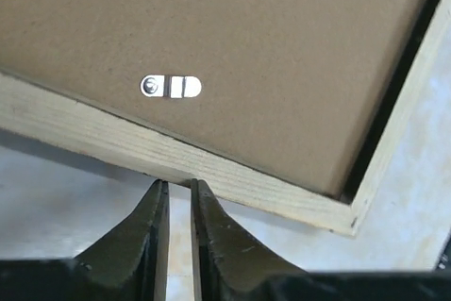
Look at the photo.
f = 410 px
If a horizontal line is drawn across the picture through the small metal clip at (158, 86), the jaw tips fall below it.
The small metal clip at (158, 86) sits 0.146 m from the camera.
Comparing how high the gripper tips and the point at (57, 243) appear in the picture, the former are higher.
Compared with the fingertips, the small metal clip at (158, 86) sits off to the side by 0.008 m to the left.
